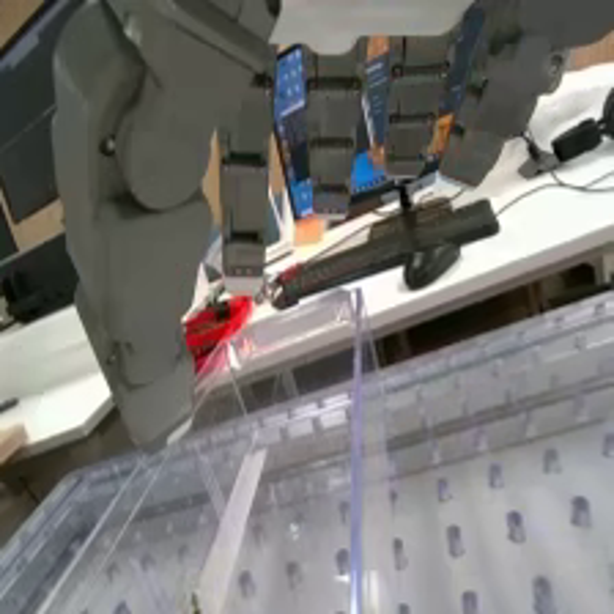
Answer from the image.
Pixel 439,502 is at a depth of 18 centimeters.
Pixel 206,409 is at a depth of 24 centimeters.
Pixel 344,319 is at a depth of 25 centimeters.
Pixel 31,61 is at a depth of 101 centimeters.
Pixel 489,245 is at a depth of 61 centimeters.
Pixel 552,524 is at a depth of 15 centimeters.
